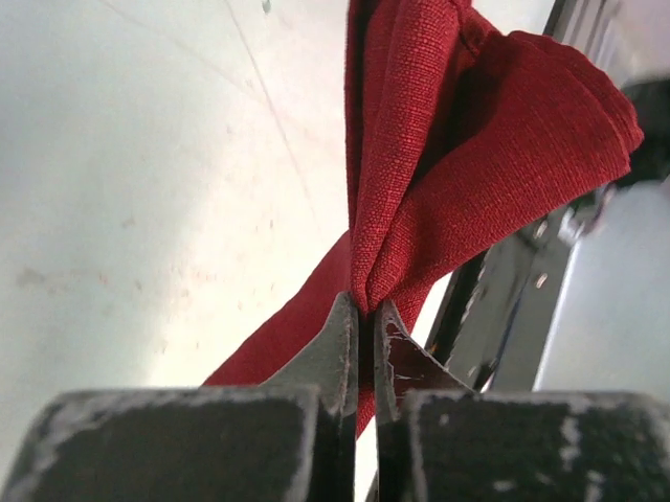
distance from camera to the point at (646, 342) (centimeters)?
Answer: Approximately 57.8 centimeters.
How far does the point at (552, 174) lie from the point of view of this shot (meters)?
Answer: Close to 0.117 meters.
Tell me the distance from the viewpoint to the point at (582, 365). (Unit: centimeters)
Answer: I'd estimate 49.7 centimeters.
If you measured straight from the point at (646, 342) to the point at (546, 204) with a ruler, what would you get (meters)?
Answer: ~0.603 meters
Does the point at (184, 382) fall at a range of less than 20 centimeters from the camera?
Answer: Nope.
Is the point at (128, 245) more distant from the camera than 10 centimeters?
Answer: Yep.
